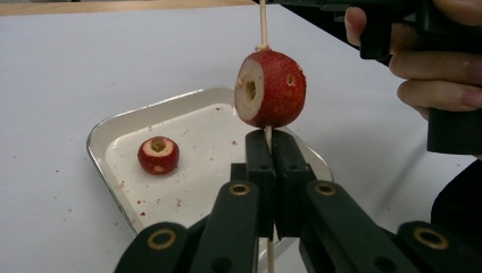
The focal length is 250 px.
How wide is the red cored fruit at pixel (x=158, y=155) from the gripper's point of view?
=> 2.8 centimetres
Which one's nearer, the white tray at pixel (x=194, y=117) or the red cored fruit at pixel (x=158, y=155)?
=> the red cored fruit
